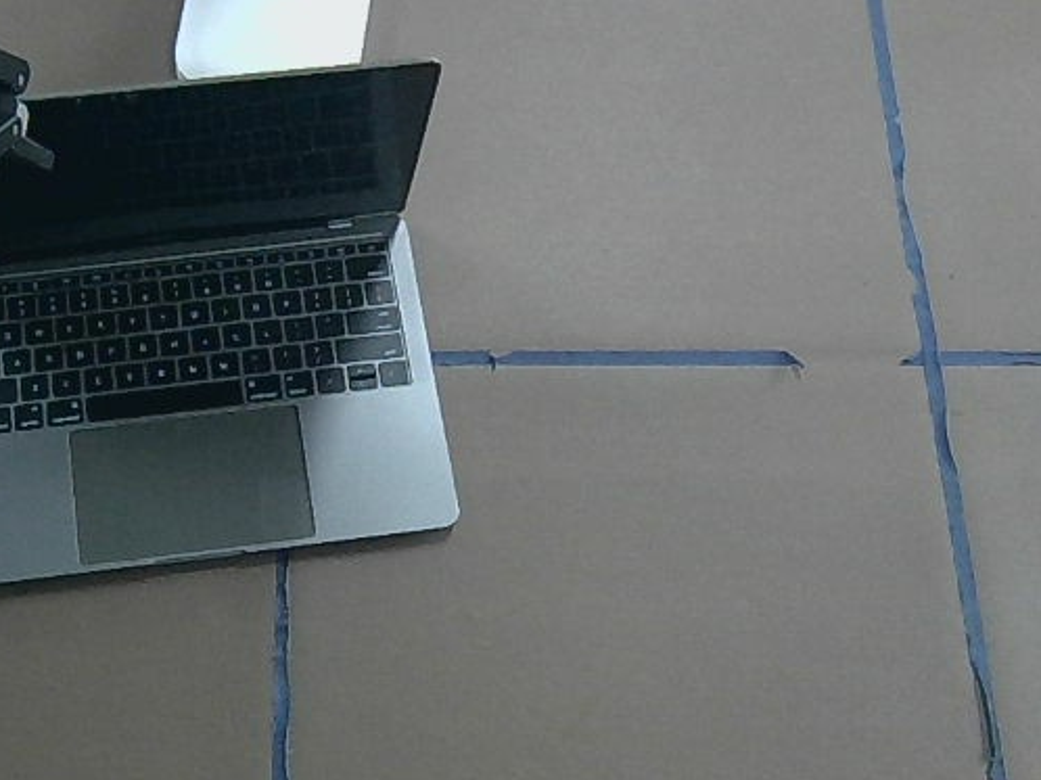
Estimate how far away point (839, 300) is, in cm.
91.7
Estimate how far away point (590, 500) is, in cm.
86.5
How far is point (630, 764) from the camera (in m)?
0.815
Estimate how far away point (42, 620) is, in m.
0.839
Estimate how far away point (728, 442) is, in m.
0.885
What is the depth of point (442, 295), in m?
0.914
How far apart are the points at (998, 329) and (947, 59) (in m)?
0.204
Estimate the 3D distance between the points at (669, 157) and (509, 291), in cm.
14.6
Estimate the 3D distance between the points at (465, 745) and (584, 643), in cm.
9.1
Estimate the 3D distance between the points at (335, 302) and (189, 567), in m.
0.190
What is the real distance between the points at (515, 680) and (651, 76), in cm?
43.1
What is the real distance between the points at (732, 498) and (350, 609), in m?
0.237
